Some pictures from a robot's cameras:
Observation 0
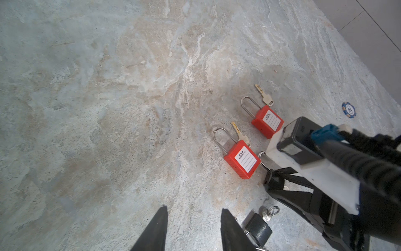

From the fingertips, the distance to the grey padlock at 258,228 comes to 17cm.
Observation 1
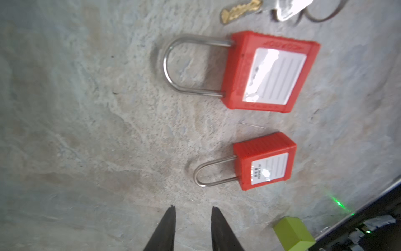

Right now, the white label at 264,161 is 7cm from the gripper tips.
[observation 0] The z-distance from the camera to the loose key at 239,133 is 25cm.
